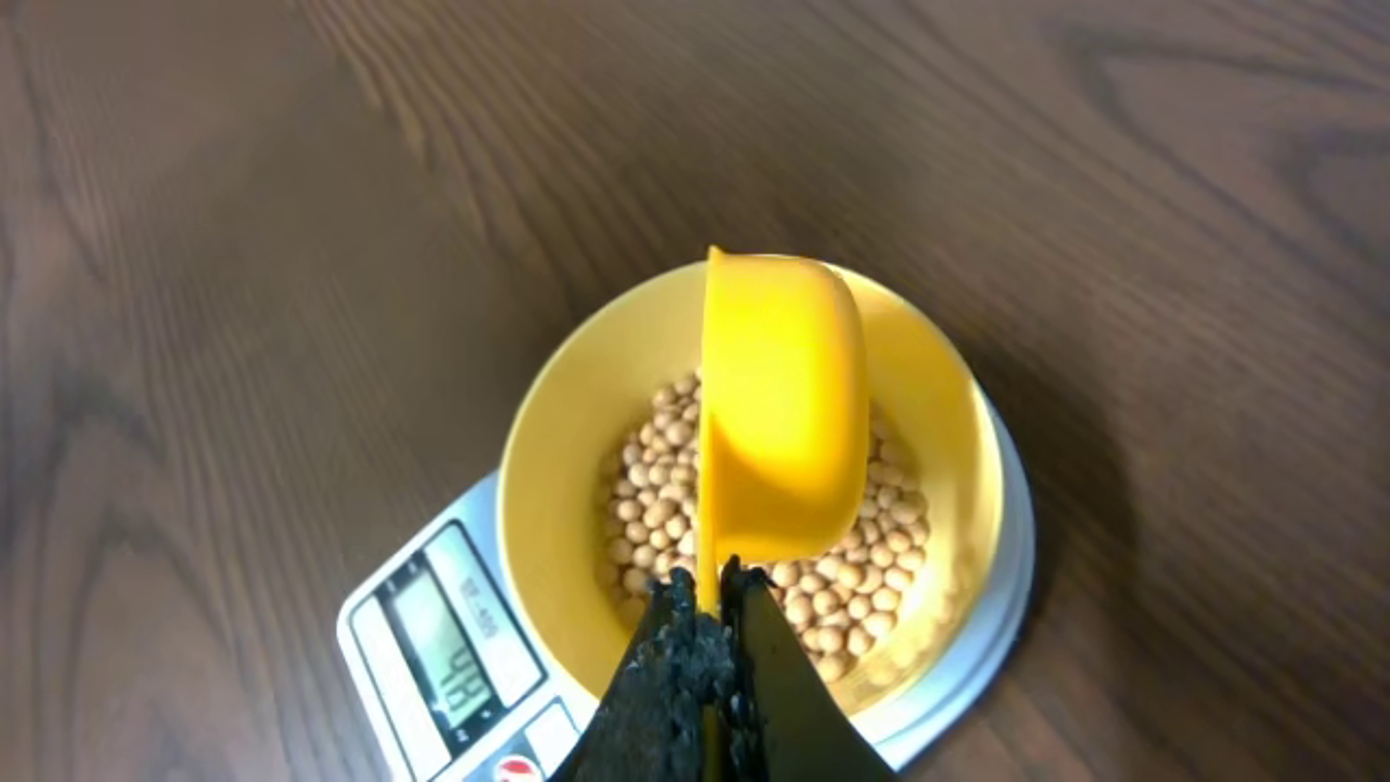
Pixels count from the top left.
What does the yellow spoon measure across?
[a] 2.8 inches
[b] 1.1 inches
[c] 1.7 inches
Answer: b
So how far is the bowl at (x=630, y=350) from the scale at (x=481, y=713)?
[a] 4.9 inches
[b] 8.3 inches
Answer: a
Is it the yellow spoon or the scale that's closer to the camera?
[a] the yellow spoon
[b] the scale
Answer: a
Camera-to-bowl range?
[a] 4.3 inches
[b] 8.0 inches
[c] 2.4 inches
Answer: b
